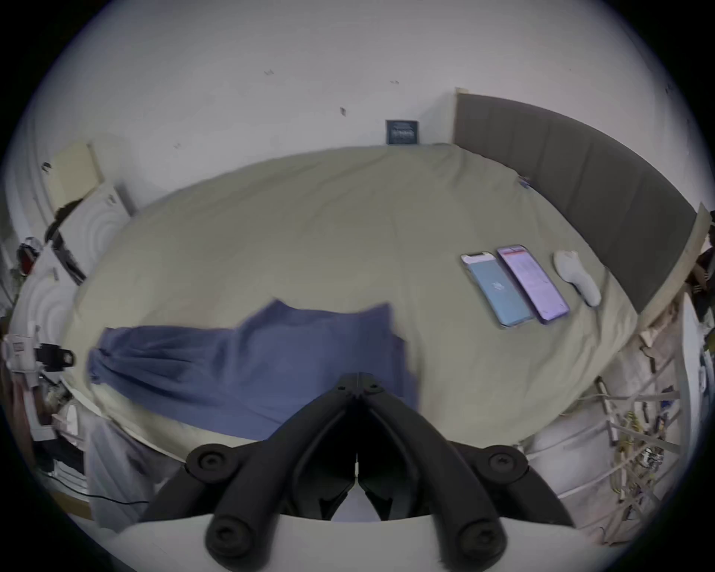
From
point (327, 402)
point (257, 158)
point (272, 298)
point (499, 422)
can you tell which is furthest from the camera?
point (257, 158)

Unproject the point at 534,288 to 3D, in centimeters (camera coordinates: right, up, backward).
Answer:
(30.5, -0.3, -28.1)

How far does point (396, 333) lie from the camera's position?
0.261m

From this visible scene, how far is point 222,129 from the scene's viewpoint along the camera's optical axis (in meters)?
0.768

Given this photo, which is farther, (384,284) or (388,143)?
(388,143)

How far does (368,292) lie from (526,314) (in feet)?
0.826

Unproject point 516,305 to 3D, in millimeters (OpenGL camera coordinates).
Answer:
(248, -30, -268)

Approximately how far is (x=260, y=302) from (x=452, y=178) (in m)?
0.593

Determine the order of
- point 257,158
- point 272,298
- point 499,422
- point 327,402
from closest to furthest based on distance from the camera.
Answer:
point 327,402 < point 499,422 < point 272,298 < point 257,158

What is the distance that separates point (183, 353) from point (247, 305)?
0.130 meters

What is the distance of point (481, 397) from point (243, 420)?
27.7 centimetres

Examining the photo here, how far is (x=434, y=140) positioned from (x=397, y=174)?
0.713 metres

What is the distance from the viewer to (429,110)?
835 mm

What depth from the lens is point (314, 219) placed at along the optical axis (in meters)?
0.429

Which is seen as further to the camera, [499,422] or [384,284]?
[384,284]

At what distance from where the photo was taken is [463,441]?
0.560ft

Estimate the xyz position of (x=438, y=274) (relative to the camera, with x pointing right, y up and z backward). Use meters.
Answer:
(0.128, 0.018, -0.320)

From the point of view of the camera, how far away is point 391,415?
68 millimetres

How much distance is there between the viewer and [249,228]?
0.430 meters

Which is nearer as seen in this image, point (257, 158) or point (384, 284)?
point (384, 284)

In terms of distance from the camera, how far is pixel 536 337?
0.231 meters

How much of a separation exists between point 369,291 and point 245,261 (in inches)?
9.49

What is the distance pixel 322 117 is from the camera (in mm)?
839
